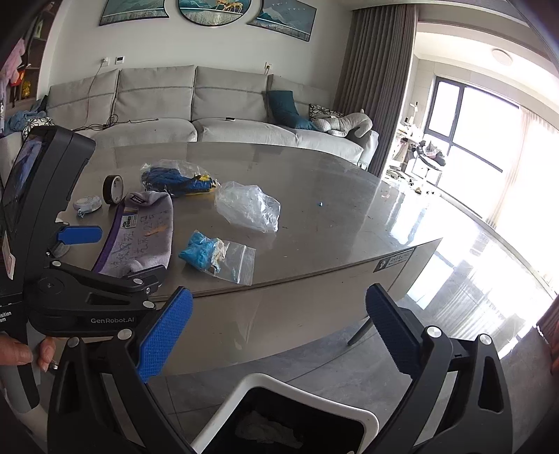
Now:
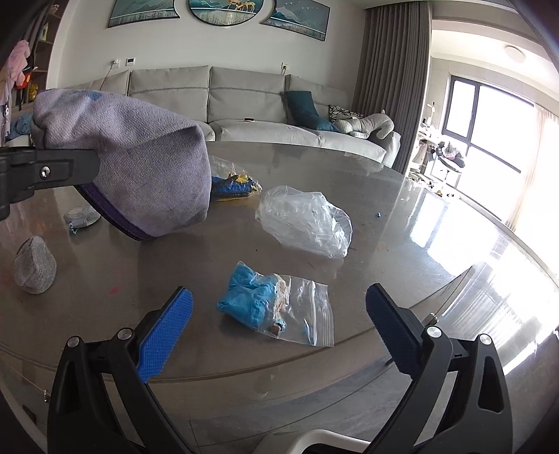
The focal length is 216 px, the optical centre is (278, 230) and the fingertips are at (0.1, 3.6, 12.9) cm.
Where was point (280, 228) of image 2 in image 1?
[228, 211]
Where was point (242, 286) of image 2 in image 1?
[195, 243]
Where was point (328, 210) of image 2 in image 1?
[261, 198]
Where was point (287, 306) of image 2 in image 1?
[223, 258]
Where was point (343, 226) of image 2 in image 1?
[274, 210]
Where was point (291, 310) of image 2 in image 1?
[226, 261]
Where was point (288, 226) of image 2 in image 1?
[232, 209]
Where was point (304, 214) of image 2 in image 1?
[242, 200]
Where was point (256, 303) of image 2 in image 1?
[201, 252]
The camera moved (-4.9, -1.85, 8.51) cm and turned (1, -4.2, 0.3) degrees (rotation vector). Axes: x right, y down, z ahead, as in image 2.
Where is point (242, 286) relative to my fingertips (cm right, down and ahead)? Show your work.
Match in image 1: (195, 243)
Lens distortion: small
Without the rotation = (195, 243) rotated by (-1, 4.2, -0.3) degrees = (213, 247)
Shift in y = 247 - 286 = -39 px
Pixels from centre = 247 - 230 = 17 px
Depth = (focal length · move down - pixels from centre · move ahead) / shift = (216 · (-1.85) - 17 · 8.51) / (-39) = (-399.6 - 144.67) / (-39) = -544.27 / (-39) = 14.0 cm
Right of the camera ≈ -2.4 cm
Down from the camera ≈ 3.8 cm
Offset = (right, down, depth) - fingertips = (-2.4, 3.8, 14.0) - (0.1, 3.6, 12.9) = (-2.5, 0.2, 1.1) cm
If I closed now, would that point be between the fingertips? maybe
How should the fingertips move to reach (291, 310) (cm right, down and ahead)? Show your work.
Match in image 1: (226, 261)
Lens distortion: too large to triangulate
Depth ≈ 14.3 cm
Right of the camera ≈ 0.9 cm
Down from the camera ≈ 5.6 cm
Offset = (right, down, depth) - fingertips = (0.9, 5.6, 14.3) - (0.1, 3.6, 12.9) = (0.8, 2.0, 1.4) cm
If I closed now, would that point be between the fingertips? no
